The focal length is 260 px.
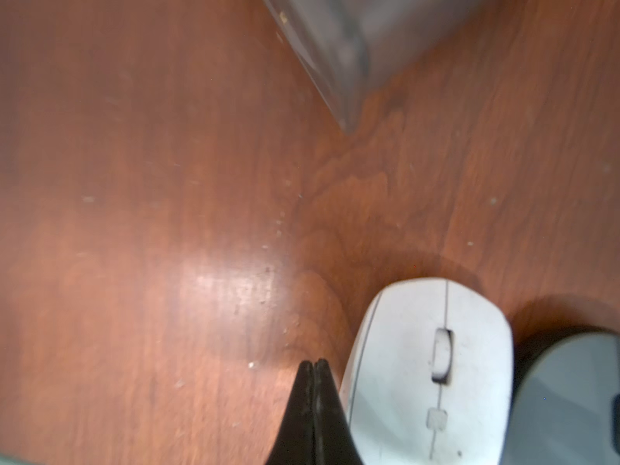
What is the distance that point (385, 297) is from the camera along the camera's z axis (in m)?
0.100

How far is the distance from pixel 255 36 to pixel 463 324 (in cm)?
12.9

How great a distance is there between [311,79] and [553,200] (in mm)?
108

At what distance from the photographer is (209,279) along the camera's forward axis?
0.393ft

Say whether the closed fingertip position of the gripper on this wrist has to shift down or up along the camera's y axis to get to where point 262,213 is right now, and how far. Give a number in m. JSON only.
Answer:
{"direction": "up", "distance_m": 0.058}

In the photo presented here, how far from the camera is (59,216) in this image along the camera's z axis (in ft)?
0.399

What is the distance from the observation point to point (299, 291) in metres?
0.117

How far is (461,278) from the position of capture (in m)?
0.109

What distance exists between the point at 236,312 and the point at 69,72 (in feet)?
0.386

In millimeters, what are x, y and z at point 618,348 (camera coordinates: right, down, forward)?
(113, 40, 91)

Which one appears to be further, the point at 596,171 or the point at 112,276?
the point at 112,276

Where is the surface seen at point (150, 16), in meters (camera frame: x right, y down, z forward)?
(-0.063, -0.080, 0.106)

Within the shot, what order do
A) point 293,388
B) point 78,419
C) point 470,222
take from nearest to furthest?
1. point 293,388
2. point 470,222
3. point 78,419

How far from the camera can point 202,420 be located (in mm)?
131

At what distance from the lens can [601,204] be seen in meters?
0.100

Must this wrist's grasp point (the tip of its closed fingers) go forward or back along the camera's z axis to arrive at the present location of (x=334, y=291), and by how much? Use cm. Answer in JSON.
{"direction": "forward", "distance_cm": 1.9}

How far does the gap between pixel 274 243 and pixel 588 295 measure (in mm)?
135

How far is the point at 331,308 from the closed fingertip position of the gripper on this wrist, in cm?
2.8

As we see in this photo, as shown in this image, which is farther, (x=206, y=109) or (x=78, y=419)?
(x=78, y=419)

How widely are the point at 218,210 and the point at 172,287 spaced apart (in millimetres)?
40

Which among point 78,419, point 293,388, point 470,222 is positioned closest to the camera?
point 293,388

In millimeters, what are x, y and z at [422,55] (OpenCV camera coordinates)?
(43, -63, 98)

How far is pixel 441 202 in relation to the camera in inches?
4.15

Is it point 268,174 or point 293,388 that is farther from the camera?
point 268,174

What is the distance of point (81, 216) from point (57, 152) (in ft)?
0.089

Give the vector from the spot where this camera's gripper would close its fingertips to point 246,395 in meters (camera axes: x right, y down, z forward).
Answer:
(-0.034, 0.023, 0.031)

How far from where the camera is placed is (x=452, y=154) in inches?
4.03
